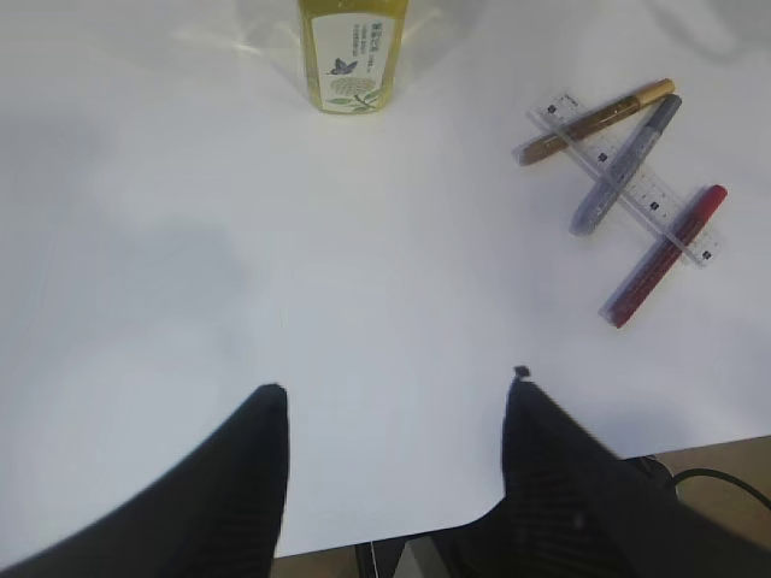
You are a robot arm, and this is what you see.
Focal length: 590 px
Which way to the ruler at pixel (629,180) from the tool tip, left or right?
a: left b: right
b: right
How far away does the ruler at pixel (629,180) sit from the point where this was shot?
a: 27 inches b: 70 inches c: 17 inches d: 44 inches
c: 17 inches
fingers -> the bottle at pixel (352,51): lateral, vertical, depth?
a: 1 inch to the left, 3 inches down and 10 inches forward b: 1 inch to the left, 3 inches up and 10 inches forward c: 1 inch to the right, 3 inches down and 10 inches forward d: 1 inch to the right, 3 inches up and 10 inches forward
b: 1 inch to the left, 3 inches up and 10 inches forward
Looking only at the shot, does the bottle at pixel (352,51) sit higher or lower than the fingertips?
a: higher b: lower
a: higher
